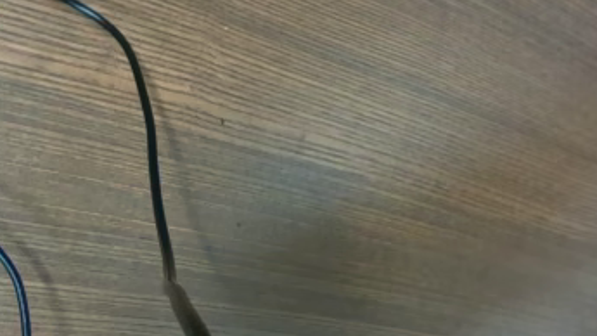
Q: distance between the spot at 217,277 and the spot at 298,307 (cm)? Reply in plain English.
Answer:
About 5.2 cm.
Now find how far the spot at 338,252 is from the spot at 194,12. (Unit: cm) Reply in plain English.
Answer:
It's about 14.4 cm.
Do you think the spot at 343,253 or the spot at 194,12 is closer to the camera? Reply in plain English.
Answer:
The spot at 194,12 is nearer.
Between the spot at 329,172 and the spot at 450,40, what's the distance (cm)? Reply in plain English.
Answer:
That's roughly 10.3 cm.
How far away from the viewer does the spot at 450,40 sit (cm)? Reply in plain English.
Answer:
Roughly 33.1 cm from the viewpoint.
